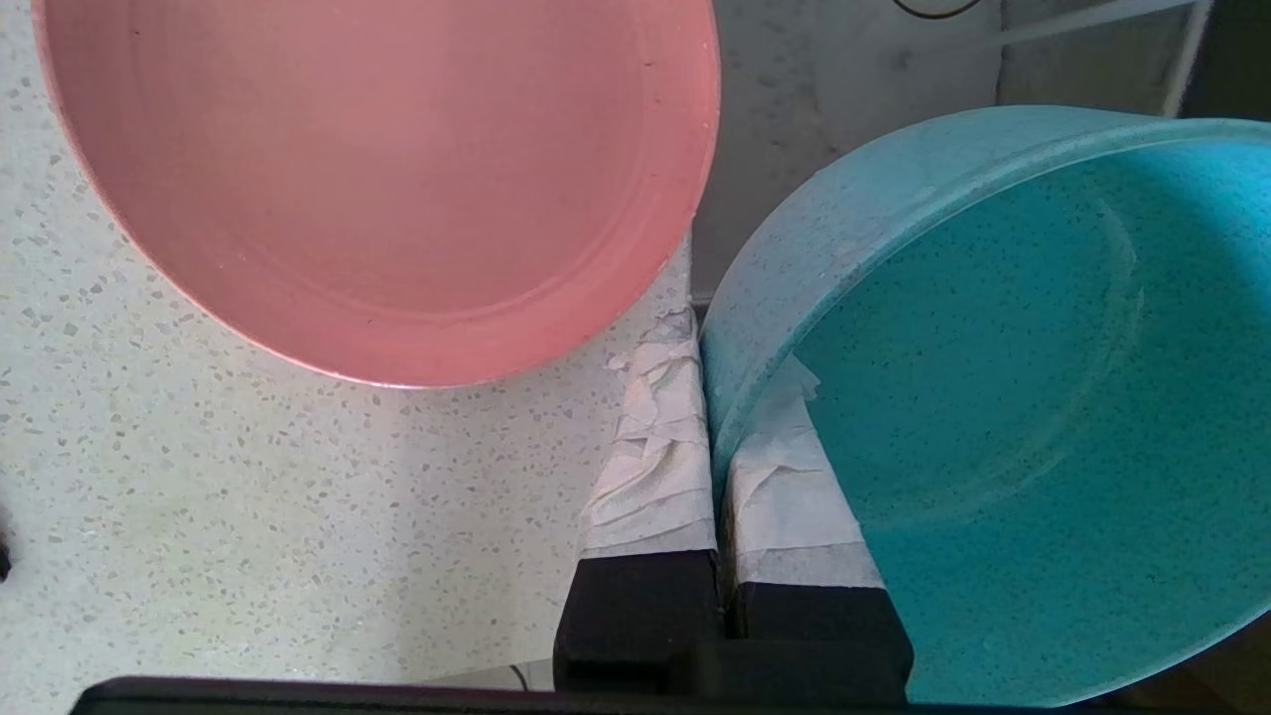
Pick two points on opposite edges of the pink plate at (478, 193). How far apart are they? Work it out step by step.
Real size ≈ 19.2 cm
Opposite edges: (100, 193), (700, 193)
Apparent size = 700 − 100 = 600 px
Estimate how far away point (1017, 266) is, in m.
0.149
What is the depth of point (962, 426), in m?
0.173
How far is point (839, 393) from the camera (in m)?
0.164
